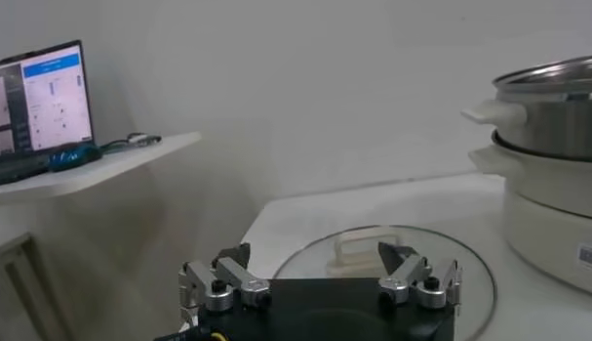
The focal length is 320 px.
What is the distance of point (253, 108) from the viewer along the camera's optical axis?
0.759 metres

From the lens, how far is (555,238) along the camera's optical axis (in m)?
0.332

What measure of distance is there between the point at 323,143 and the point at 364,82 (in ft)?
0.533

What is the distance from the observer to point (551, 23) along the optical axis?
1.996 ft

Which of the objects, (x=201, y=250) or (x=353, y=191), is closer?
(x=353, y=191)

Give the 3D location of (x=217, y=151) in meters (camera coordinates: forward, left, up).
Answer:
(0.806, 0.196, 0.046)

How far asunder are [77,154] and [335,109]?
19.62 inches

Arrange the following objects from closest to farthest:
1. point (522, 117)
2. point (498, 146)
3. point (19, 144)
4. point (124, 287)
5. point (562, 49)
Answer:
point (522, 117) → point (498, 146) → point (562, 49) → point (19, 144) → point (124, 287)

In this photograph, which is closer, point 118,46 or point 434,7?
point 434,7

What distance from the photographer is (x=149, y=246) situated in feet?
3.029

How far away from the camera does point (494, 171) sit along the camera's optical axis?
366 mm

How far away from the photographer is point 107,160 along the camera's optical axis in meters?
0.496

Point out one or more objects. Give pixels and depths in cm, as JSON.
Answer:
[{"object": "laptop", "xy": [37, 107], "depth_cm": 74.6}, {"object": "cream handle", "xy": [359, 247], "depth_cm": 42.3}]

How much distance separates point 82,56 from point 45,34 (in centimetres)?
17.9

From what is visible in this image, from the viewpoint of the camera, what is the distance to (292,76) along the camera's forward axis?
2.369 ft

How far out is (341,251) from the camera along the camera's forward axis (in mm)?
427

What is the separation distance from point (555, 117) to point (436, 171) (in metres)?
0.440

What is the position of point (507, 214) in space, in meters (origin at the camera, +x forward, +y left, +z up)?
(0.414, -0.277, -0.057)
